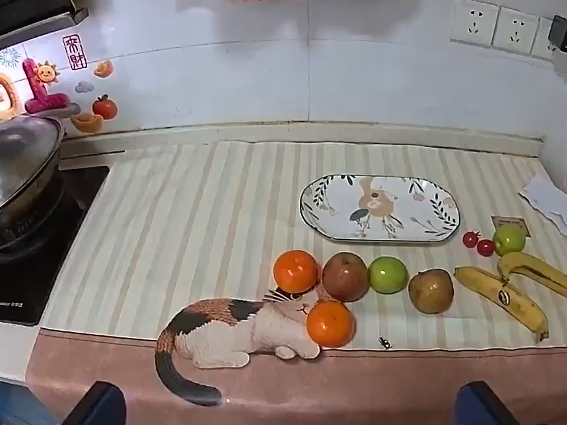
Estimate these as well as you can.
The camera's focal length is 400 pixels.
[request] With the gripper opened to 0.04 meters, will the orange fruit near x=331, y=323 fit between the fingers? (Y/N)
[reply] N
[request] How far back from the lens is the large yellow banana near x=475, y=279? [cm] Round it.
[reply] The large yellow banana near x=475, y=279 is at a depth of 57 centimeters.
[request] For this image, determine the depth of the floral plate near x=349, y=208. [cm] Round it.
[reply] The z-distance from the camera to the floral plate near x=349, y=208 is 69 centimeters.
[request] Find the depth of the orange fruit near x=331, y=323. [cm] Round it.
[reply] The estimated depth of the orange fruit near x=331, y=323 from the camera is 52 centimeters.
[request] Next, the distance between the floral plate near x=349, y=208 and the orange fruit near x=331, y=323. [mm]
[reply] The direct distance between the floral plate near x=349, y=208 and the orange fruit near x=331, y=323 works out to 252 millimeters.
